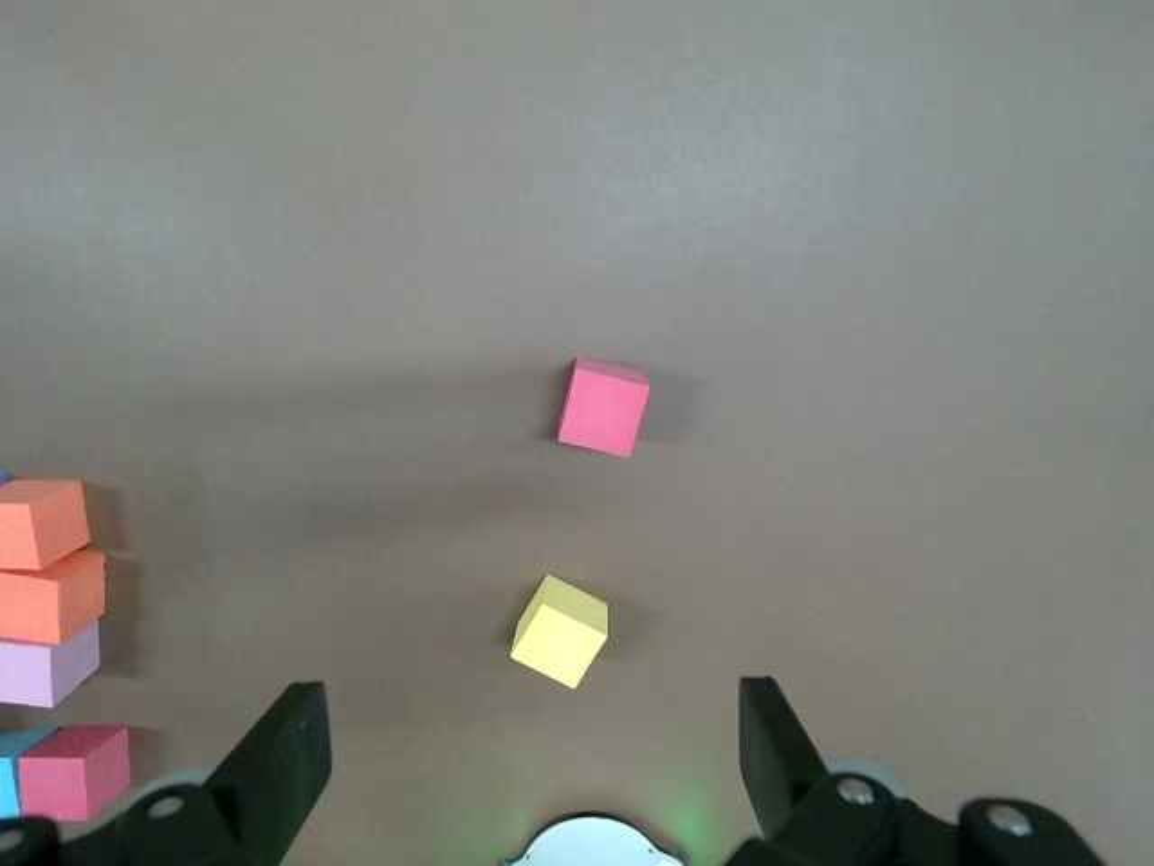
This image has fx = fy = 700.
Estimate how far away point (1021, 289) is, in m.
0.57
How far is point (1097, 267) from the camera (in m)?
0.56
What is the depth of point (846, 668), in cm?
65.6
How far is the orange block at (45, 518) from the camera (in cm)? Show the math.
Real size ≈ 7.7 cm
Endpoints: (45, 480), (45, 567)
Size in the image = 567 - 480 = 87 px
Depth = focal length × real size / size in the image = 700 × 7.7 / 87 = 62.0 cm
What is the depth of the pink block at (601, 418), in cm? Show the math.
Real size ≈ 6.5 cm
Endpoints: (594, 448), (614, 367)
Size in the image = √((614 - 594)² + (448 - 367)²) = 83 px
Depth = focal length × real size / size in the image = 700 × 6.5 / 83 = 54.8 cm
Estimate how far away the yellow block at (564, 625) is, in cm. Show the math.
Real size ≈ 7.7 cm
Endpoints: (541, 672), (581, 592)
Size in the image = √((581 - 541)² + (672 - 592)²) = 89 px
Depth = focal length × real size / size in the image = 700 × 7.7 / 89 = 60.6 cm
